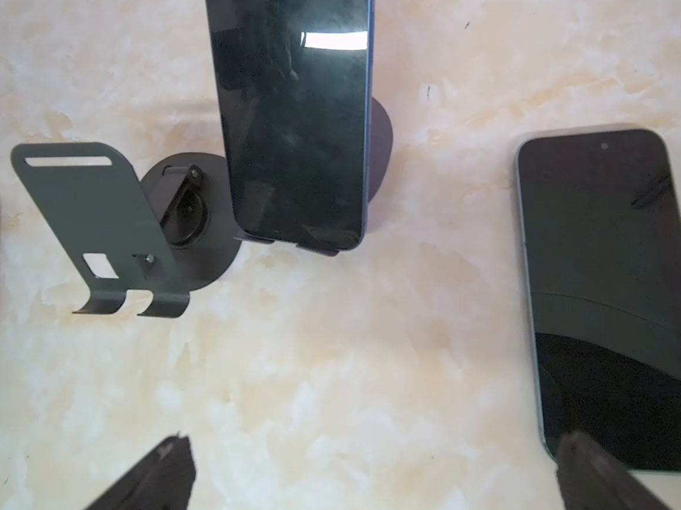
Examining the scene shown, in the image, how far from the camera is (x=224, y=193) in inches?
9.63

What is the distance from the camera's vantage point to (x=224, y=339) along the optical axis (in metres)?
0.23

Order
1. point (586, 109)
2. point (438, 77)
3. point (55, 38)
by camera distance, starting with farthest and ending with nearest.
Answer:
point (55, 38), point (438, 77), point (586, 109)

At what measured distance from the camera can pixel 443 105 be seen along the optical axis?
22.3 cm

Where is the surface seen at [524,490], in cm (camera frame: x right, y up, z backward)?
(8.3, -9.8, -17.4)

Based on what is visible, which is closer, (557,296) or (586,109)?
(557,296)

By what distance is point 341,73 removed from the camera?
160mm

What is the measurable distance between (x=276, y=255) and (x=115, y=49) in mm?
203

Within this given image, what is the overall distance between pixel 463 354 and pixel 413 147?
0.359 ft

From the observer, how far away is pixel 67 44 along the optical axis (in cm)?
31.1

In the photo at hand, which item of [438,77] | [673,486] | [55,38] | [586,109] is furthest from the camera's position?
[55,38]

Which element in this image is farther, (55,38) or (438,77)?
(55,38)

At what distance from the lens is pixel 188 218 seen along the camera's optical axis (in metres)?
0.24

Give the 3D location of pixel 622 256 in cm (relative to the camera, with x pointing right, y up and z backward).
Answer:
(13.3, -0.1, -17.4)

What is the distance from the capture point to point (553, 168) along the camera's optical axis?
0.19m

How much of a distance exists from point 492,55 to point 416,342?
0.533 ft

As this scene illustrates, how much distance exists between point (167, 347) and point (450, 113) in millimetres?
205

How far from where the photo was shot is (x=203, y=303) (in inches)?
9.22

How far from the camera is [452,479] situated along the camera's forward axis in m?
0.18

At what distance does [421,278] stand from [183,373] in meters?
0.14

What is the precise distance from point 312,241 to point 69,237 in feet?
0.38

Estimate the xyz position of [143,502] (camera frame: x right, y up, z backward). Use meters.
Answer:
(-0.038, -0.045, -0.083)

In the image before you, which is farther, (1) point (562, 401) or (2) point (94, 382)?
(2) point (94, 382)
